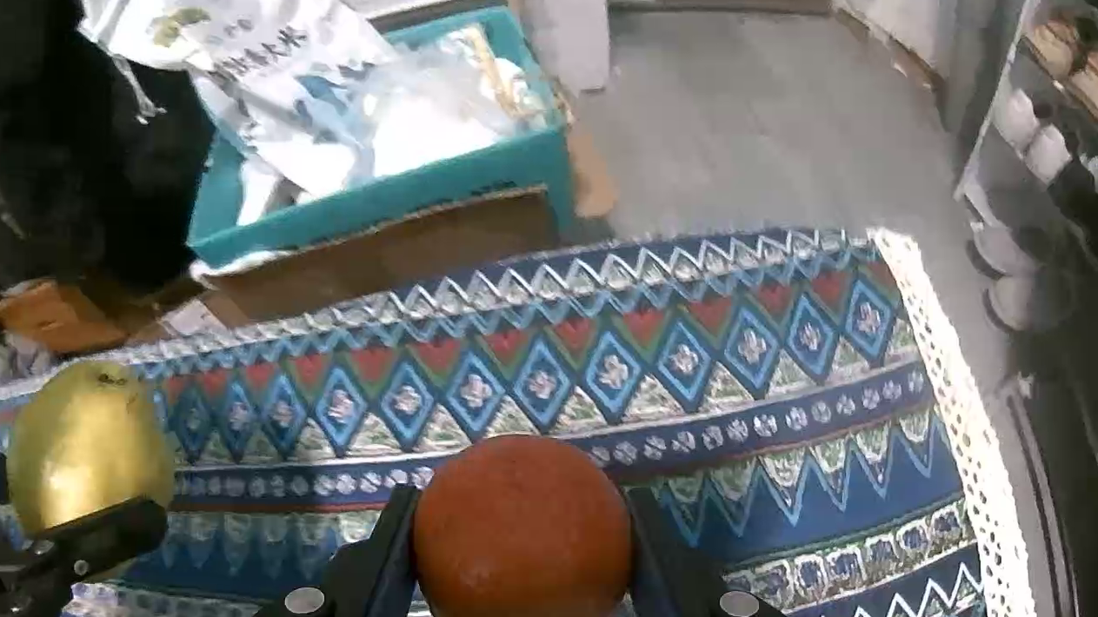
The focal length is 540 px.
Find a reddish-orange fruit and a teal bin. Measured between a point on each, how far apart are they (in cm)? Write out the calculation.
Reddish-orange fruit: at (522, 533), depth ≈ 9.1 cm
Teal bin: at (526, 160), depth ≈ 41.8 cm
Gap across the image ≈ 19.9 cm
Depth gap = 41.8 − 9.1 = 32.7 cm
Total distance = √(gap across the image² + depth gap²) = √(19.9² + 32.7²) = 38.3 cm
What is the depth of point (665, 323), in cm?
27.1
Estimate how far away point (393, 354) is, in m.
0.28
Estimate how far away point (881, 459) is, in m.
0.21
